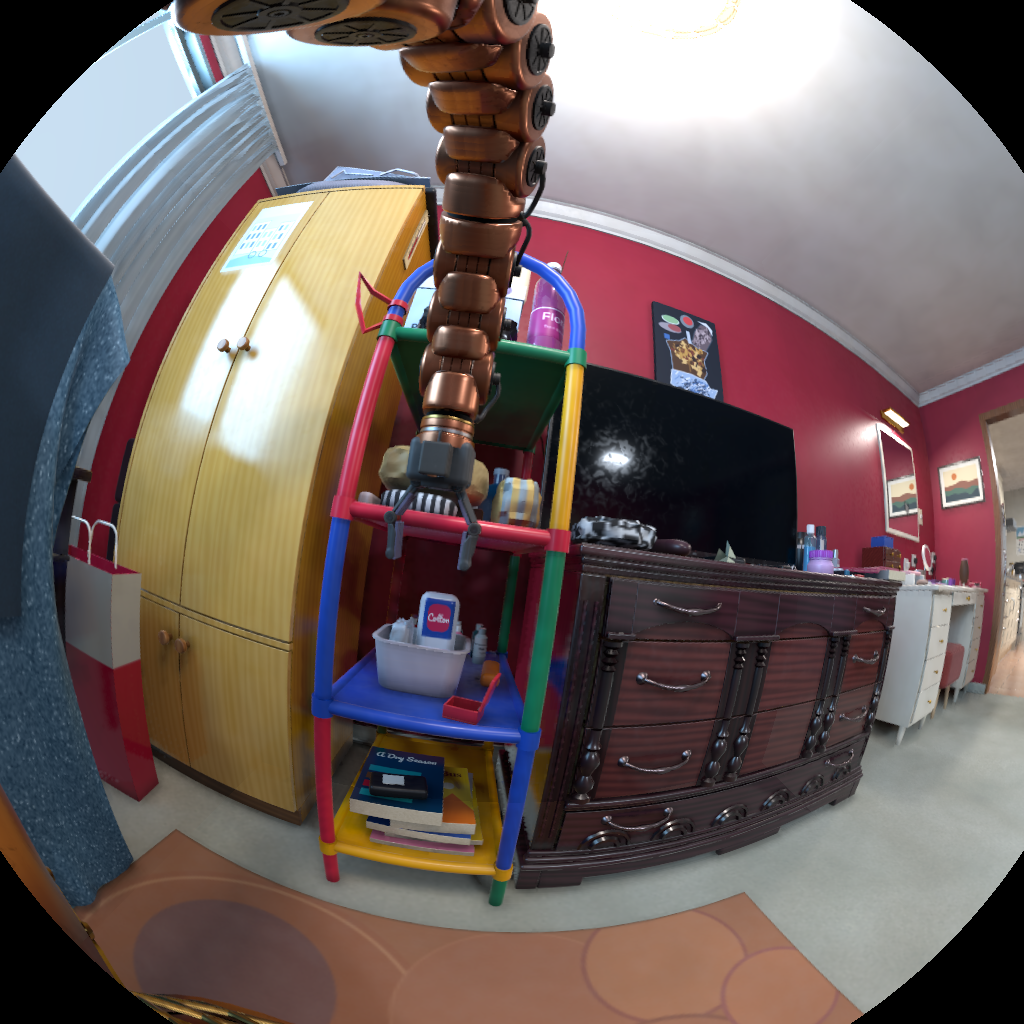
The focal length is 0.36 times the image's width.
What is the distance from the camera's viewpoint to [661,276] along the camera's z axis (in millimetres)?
1434

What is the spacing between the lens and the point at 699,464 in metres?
1.039

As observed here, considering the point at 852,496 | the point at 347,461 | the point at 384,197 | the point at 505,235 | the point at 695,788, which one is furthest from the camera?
the point at 852,496

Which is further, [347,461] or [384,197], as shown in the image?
[384,197]

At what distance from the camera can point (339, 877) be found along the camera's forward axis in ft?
1.362

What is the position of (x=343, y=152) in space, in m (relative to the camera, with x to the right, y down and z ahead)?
(-0.802, -1.712, 1.028)

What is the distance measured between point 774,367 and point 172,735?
2673 millimetres

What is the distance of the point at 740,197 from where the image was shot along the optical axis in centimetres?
103.0

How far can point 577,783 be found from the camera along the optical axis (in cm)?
53.5

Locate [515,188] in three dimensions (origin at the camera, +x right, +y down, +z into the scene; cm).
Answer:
(0.3, -30.6, 25.6)

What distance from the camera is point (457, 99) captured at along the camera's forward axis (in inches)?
6.12

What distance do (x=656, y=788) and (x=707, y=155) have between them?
7.071ft

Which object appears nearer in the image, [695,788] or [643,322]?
[695,788]

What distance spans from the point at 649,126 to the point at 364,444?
65.89 inches

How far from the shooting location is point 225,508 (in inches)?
23.59

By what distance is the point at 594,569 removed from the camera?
1.986 ft

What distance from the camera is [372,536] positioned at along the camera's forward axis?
3.745 ft

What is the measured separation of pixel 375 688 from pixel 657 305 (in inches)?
67.24

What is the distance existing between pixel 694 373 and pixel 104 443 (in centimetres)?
232.0

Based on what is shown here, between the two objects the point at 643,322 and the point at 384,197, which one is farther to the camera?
the point at 643,322

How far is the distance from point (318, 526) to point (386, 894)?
2.563 ft

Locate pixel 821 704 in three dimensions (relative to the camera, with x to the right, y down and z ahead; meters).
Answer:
(0.781, 0.486, 0.610)

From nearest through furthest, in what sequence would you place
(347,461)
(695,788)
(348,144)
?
(347,461), (695,788), (348,144)
